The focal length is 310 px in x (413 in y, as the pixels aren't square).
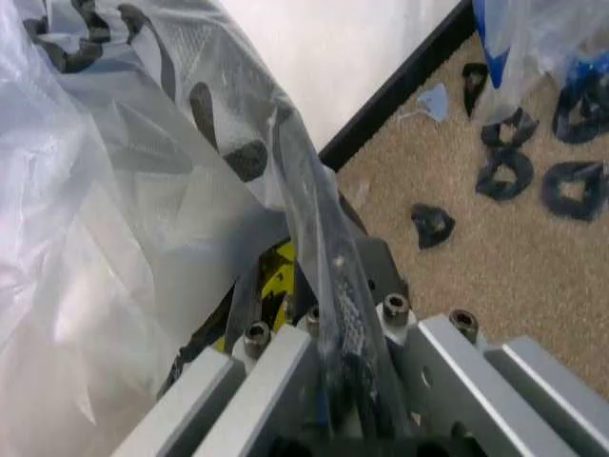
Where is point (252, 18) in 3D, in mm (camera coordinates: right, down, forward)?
(-56, -183, 357)

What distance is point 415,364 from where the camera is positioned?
0.083 meters

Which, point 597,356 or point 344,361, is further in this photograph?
point 597,356

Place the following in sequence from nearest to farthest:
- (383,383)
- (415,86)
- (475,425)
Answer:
1. (475,425)
2. (383,383)
3. (415,86)

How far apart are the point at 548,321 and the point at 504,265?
6.0 centimetres

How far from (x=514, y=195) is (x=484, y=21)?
0.530ft

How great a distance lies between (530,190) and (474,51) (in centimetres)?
18.4

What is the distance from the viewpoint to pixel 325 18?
38.4cm

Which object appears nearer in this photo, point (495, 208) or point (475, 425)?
point (475, 425)

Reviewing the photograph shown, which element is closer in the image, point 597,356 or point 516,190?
point 597,356

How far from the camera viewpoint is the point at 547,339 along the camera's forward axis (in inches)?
12.42

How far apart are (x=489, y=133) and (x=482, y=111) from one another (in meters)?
0.024

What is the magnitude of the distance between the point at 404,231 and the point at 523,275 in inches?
5.65

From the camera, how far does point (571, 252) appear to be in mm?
327

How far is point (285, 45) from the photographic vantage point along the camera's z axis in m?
0.387

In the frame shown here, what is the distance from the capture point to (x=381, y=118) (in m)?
0.497

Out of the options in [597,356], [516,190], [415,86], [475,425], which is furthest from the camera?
[415,86]

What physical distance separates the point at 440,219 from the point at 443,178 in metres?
0.047

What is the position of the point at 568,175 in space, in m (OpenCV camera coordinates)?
(0.306, -0.046, 0.350)

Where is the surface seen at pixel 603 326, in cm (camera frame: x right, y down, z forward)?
(29.4, 7.0, 29.7)

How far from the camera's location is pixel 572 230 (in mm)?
332

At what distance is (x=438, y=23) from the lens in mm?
440

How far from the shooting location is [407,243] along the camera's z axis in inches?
16.84
